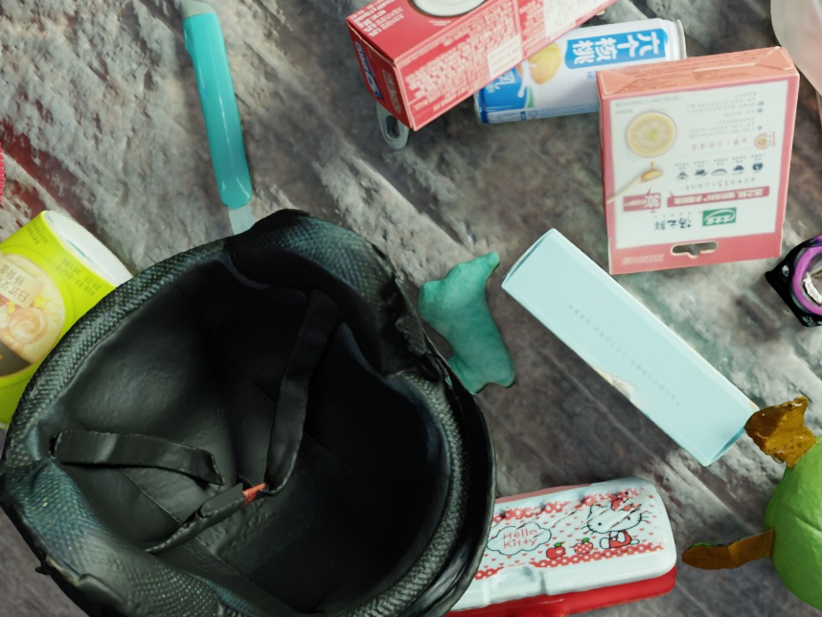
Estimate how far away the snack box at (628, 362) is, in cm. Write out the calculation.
Edges: (523, 253), (735, 441)
Physical size ~ 18.3 cm
Size in the image = sqrt((735 - 523)**2 + (441 - 253)**2) = 283 px
Focal length ~ 880 px
Distance = focal length * physical size / size in the image = 880 * 18.3 / 283 = 56.9 cm
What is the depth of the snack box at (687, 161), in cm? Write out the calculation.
Edges: (698, 57), (698, 266)
Physical size ~ 13.2 cm
Size in the image = 266 - 57 = 209 px
Distance = focal length * physical size / size in the image = 880 * 13.2 / 209 = 55.6 cm
